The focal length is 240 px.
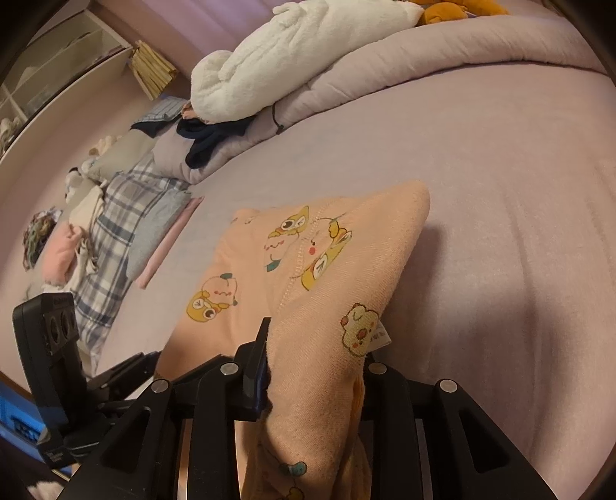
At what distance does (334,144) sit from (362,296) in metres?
0.247

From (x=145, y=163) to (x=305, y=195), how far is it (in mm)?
940

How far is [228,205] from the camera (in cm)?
36.2

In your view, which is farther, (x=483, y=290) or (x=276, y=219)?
(x=276, y=219)

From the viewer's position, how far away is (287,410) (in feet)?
0.209

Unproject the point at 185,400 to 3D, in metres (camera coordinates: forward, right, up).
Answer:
(0.064, -0.042, -0.047)

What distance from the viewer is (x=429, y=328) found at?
9.5 centimetres

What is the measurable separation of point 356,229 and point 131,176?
96.7 cm

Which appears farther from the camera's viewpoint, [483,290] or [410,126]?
[410,126]

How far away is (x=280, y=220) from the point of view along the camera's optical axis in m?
0.160

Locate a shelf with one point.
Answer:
(57, 62)

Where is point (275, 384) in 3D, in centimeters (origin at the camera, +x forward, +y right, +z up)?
(7.3, -1.1, -4.1)

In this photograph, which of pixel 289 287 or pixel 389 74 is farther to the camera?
pixel 389 74

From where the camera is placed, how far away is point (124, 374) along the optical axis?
0.133 meters

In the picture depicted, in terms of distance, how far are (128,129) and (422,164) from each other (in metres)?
1.585

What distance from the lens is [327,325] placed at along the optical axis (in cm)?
7.5

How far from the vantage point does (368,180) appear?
18.4 cm

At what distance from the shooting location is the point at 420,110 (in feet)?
0.651
